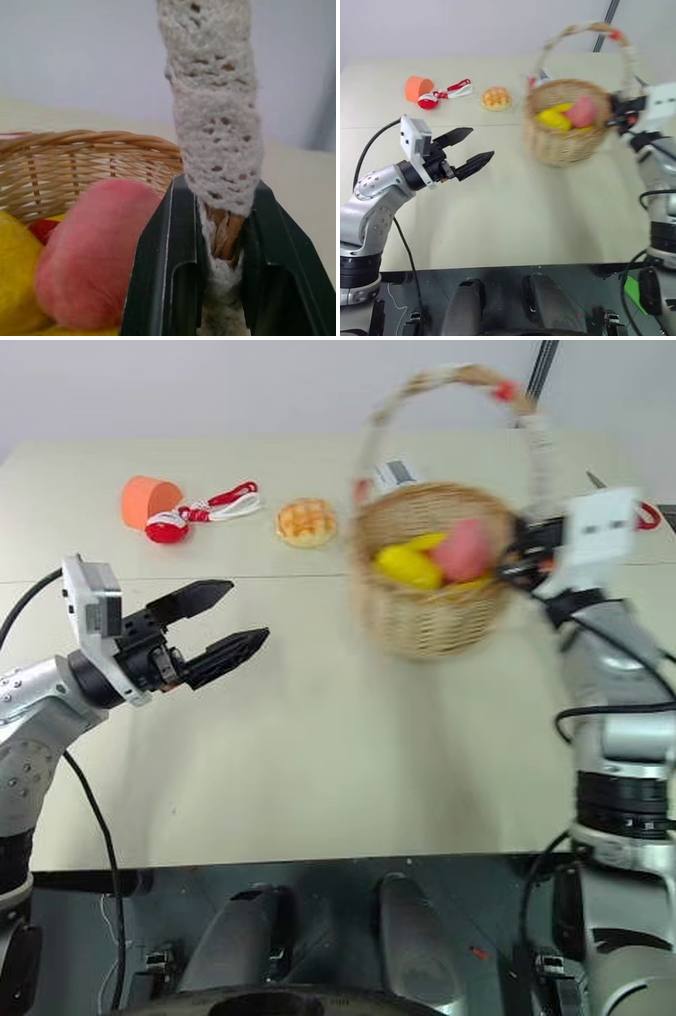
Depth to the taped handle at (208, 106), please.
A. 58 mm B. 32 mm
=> A
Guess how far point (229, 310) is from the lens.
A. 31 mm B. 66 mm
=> B
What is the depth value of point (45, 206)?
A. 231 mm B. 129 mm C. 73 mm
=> A
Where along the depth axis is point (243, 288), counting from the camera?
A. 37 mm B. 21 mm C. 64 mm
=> C
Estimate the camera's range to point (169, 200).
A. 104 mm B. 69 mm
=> B
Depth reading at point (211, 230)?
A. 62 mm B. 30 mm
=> A
